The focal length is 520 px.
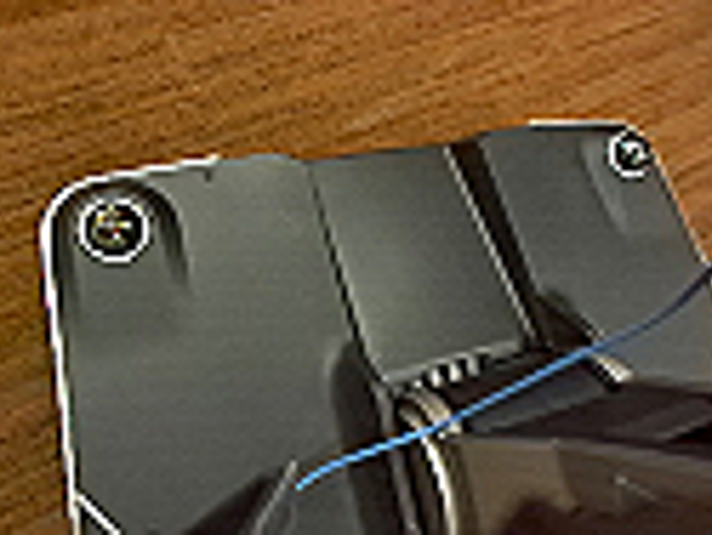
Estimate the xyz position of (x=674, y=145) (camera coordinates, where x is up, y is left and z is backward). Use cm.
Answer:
(25.0, -65.0, -104.2)

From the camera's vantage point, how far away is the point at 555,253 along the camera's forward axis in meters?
0.531

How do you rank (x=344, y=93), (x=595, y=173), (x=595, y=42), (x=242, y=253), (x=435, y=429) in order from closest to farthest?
(x=435, y=429) < (x=242, y=253) < (x=595, y=173) < (x=344, y=93) < (x=595, y=42)

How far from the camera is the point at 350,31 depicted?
2.832 feet

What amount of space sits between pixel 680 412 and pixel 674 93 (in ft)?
3.414

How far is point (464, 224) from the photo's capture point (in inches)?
21.53

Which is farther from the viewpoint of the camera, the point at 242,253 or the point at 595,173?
the point at 595,173

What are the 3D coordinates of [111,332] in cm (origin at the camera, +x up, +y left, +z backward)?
(-5.1, 19.1, -40.7)

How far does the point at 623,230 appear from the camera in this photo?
564 millimetres

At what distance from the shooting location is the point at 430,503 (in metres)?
0.353

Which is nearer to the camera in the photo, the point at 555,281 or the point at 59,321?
the point at 59,321

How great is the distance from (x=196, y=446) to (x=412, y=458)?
167 mm

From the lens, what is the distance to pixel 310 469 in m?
0.404

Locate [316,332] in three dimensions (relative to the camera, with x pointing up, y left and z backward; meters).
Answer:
(-0.056, 0.034, -0.439)

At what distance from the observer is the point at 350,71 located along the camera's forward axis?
0.848 m

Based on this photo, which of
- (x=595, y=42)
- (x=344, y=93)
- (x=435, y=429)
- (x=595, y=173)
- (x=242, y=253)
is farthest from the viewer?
(x=595, y=42)

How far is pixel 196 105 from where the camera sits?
766mm

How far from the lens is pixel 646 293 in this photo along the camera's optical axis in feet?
1.808

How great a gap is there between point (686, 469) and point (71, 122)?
77.8cm

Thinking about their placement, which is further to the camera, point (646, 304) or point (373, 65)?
point (373, 65)

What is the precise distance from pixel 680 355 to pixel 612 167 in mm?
218

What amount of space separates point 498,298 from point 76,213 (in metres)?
0.392

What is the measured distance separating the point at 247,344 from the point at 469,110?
0.652 m
